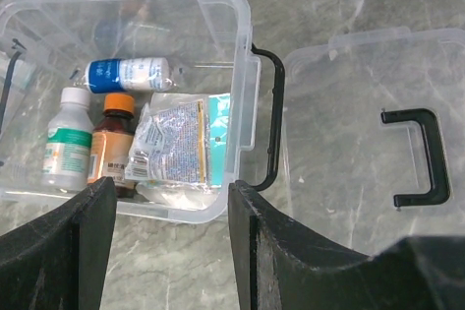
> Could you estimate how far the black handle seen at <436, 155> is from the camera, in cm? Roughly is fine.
The depth is 30 centimetres.
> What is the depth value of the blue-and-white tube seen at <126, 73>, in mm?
About 376 millimetres from the camera.
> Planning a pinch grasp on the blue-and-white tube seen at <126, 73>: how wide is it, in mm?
I'd put it at 31 millimetres.
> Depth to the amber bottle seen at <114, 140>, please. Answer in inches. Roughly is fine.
It's about 14 inches away.
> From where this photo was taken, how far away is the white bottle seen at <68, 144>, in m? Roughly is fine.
0.36 metres or so.
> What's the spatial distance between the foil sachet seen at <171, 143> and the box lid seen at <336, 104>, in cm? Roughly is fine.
I'd say 16 centimetres.
